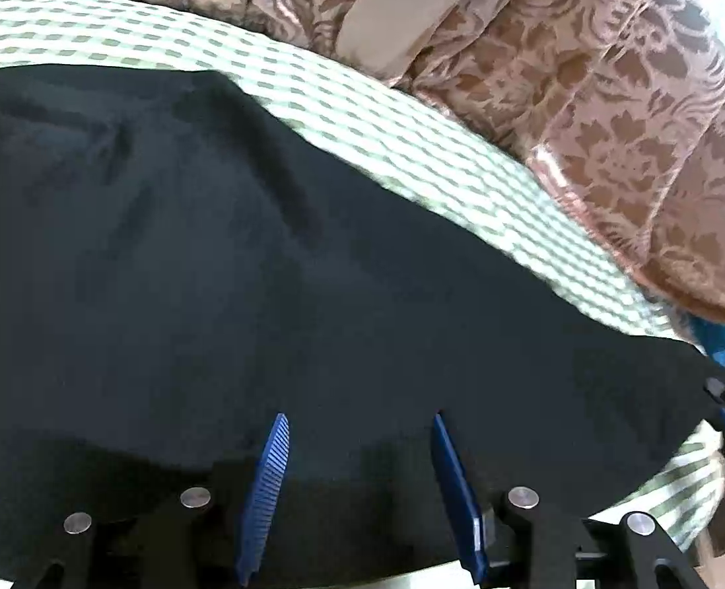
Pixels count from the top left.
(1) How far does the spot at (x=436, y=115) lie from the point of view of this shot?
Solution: 0.48 m
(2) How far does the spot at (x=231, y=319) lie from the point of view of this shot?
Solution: 0.16 m
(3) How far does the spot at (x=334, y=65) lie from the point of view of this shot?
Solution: 0.41 m
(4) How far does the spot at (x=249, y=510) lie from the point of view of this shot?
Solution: 0.07 m
